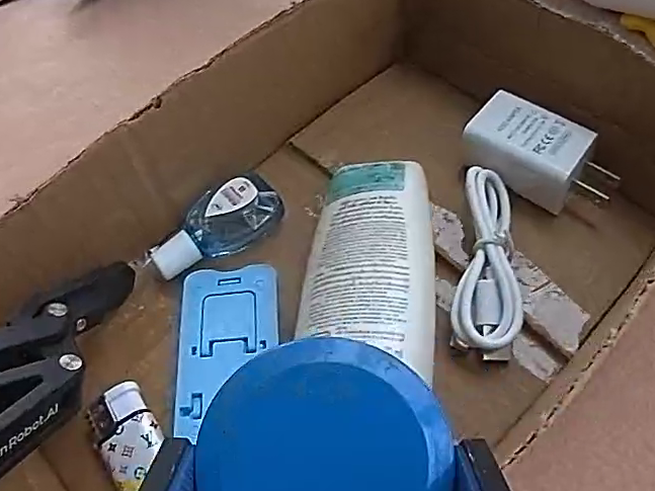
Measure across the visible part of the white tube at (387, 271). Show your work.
Physical size ≈ 4.4 cm
Opposite edges: (306, 269), (434, 273)
Apparent size = √((434 - 306)² + (273 - 269)²) = 128 px
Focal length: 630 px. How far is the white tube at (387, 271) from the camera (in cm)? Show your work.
Depth = focal length · physical size / apparent size = 630 · 4.4 / 128 = 21.7 cm
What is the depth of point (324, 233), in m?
0.226
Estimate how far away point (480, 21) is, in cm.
24.7
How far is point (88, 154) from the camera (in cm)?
20.9
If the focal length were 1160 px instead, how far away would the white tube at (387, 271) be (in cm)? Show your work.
Depth = focal length · physical size / apparent size = 1160 · 4.4 / 128 = 39.9 cm
